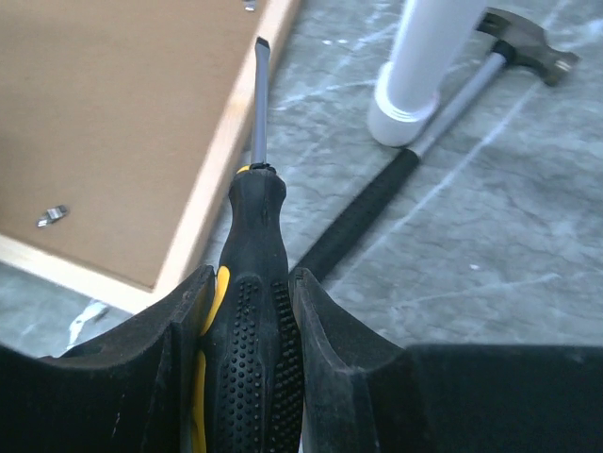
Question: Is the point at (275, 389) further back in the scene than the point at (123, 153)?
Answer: Nope.

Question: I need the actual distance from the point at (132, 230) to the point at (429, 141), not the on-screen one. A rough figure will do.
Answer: Approx. 19 centimetres.

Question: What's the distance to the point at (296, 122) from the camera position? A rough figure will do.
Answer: Approx. 28 centimetres.

